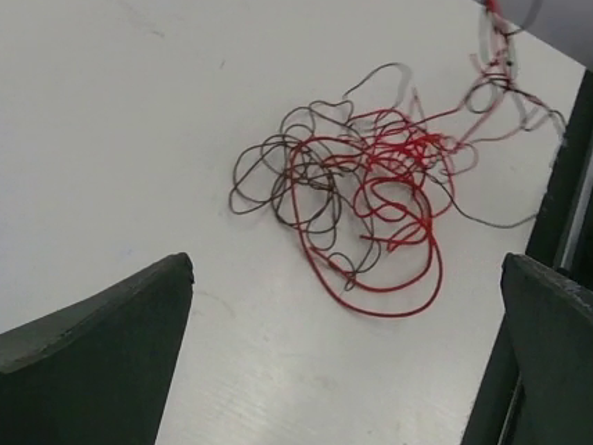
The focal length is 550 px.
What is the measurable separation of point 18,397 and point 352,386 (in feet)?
1.22

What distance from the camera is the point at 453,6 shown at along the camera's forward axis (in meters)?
0.64

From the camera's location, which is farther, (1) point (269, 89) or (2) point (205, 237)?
(1) point (269, 89)

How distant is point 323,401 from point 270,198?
17.5 centimetres

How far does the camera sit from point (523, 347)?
0.13 meters

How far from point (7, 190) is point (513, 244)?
0.44 meters

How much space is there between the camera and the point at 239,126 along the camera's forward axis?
50.9 cm

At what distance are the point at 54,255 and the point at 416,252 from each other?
296 mm

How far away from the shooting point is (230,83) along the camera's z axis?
0.53 meters

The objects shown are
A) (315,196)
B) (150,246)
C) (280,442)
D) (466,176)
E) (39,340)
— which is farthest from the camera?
(466,176)

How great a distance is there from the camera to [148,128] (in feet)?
1.61

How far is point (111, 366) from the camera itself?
0.10 meters

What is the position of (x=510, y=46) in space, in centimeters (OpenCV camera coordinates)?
(25.9, -21.3, 62.8)

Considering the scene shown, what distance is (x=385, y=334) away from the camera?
1.473ft

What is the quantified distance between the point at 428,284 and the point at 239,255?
167 mm

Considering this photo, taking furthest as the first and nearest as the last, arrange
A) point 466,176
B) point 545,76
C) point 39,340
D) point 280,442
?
point 545,76 > point 466,176 > point 280,442 > point 39,340

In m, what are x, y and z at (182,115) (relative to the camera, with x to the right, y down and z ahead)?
(-0.103, -0.097, 0.503)

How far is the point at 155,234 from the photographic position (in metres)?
0.45

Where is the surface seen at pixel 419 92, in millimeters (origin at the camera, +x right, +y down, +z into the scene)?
(131, -139, 569)

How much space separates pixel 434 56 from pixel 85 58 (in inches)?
14.17

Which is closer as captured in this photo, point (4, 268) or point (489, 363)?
point (4, 268)

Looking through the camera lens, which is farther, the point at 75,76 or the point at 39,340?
the point at 75,76

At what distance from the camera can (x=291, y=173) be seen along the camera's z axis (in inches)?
19.54
